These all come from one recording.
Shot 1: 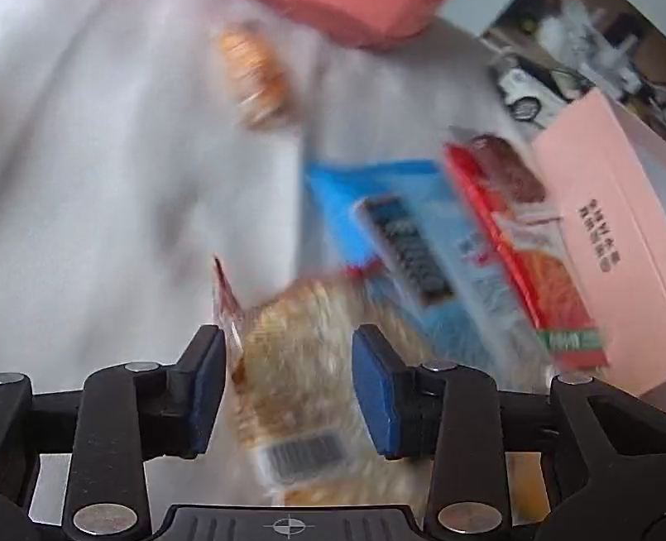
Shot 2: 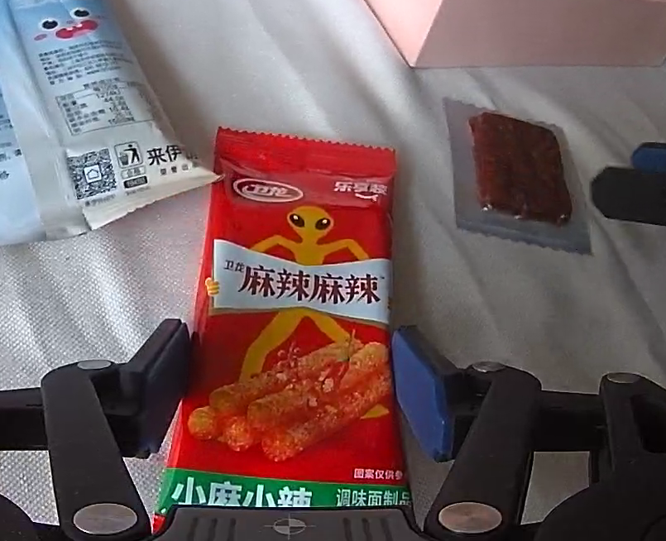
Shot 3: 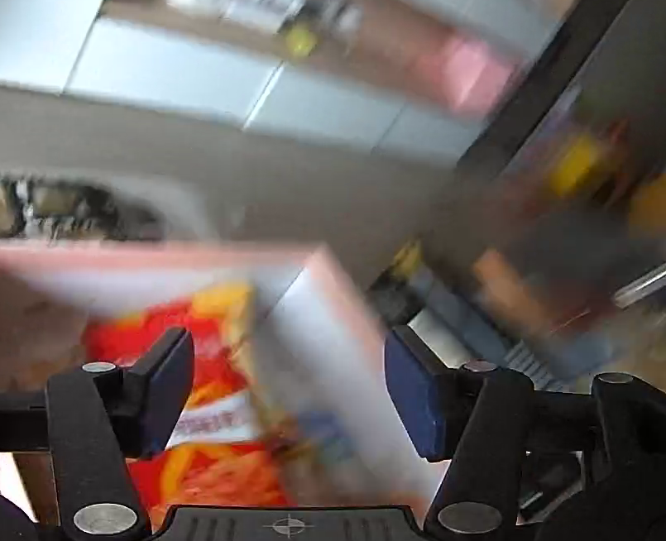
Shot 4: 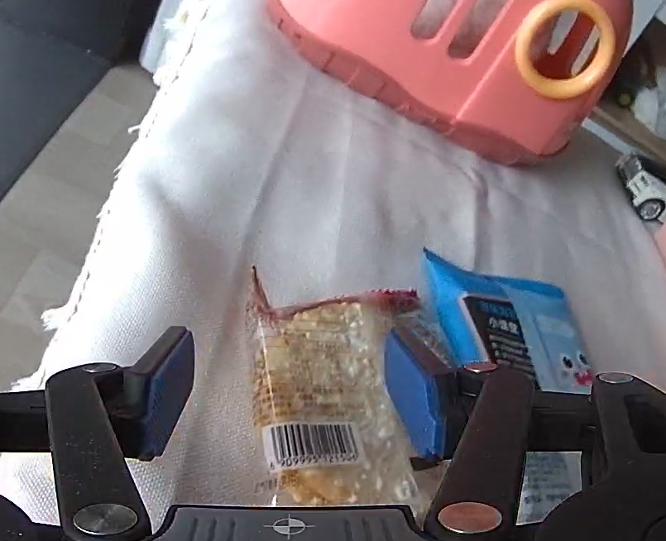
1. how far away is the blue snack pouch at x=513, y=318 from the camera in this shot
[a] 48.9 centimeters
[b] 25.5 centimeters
b
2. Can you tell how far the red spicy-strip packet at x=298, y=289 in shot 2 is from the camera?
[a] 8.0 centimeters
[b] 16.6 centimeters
b
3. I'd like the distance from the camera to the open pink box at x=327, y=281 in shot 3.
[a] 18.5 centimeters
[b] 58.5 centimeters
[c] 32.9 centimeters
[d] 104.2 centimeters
c
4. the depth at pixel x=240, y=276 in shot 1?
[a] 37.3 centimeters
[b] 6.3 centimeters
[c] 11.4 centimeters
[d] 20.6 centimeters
d
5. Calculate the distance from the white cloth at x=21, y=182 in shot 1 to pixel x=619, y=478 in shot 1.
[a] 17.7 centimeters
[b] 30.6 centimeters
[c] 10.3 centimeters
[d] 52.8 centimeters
a
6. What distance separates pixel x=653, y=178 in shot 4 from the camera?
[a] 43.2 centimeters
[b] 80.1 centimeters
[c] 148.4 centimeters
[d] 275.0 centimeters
a
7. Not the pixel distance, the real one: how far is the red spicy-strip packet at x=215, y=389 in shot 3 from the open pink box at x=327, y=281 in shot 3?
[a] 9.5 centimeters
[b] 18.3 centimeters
a
